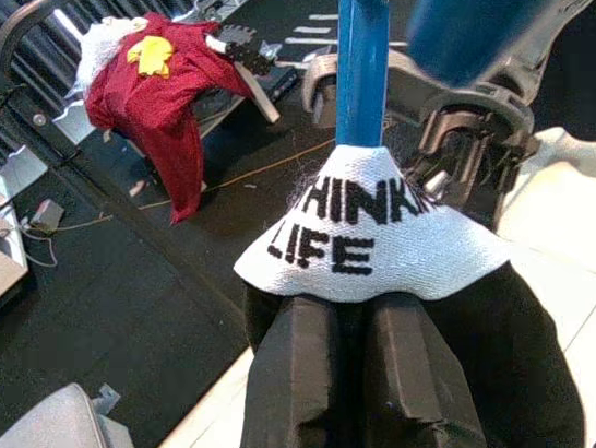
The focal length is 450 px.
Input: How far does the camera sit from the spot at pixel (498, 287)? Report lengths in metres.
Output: 0.092 metres
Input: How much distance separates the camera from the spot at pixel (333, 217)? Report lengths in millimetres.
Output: 84 millimetres
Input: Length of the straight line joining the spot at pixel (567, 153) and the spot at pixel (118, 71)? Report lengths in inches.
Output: 57.9 inches
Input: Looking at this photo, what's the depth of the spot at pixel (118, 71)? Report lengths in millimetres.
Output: 1606 millimetres
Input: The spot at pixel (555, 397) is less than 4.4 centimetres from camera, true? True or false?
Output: false
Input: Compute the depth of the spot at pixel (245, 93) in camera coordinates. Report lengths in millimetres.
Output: 1487 millimetres
